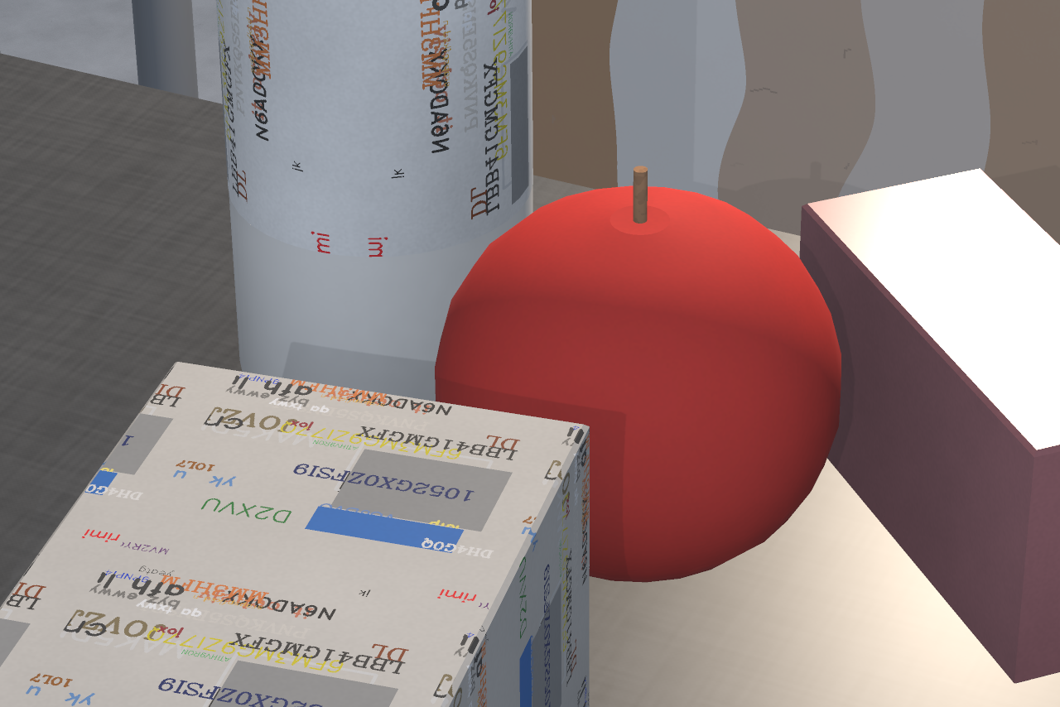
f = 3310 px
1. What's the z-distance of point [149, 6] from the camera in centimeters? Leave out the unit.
153.6
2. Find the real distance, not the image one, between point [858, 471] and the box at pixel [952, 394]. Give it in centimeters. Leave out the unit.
5.1
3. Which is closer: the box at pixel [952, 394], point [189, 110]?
box at pixel [952, 394]
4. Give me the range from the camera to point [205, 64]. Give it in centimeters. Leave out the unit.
231.2
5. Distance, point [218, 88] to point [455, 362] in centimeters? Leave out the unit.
172.1
